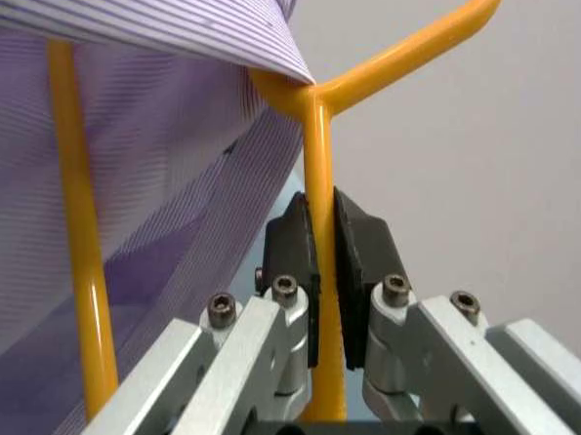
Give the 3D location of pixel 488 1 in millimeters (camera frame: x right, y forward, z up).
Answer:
(82, 129, 67)

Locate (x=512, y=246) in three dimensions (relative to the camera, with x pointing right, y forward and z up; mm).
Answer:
(374, 531, -37)

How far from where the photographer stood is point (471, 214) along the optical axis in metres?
0.55

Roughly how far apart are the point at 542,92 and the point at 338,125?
335 millimetres

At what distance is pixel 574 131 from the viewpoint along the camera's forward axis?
50.5 centimetres

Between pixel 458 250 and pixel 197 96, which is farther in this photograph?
pixel 458 250

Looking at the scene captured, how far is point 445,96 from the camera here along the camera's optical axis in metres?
0.55

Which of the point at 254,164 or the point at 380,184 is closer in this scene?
the point at 254,164

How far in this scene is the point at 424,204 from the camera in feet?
1.85

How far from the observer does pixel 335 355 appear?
0.11 m

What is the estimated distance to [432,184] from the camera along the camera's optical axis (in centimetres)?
56.0

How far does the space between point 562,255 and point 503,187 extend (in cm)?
12.1

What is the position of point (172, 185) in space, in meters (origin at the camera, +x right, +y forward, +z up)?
(-0.056, 0.150, 0.011)

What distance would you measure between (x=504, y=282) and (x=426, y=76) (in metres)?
0.30

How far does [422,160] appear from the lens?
0.56 metres

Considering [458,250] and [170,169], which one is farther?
[458,250]

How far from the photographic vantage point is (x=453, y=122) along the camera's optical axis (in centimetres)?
54.9

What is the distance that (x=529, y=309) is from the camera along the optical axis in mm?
526

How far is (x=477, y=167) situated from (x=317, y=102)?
20.55 inches

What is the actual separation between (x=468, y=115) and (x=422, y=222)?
158 mm

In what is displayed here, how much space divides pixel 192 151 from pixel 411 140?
19.66 inches
